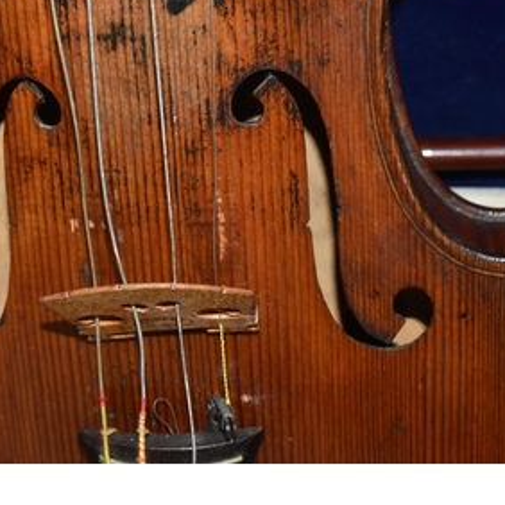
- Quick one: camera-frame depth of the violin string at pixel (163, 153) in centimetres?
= 34.3
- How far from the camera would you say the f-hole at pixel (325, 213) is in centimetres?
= 36.1
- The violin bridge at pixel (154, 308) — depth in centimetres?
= 34.2
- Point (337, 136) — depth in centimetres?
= 33.7
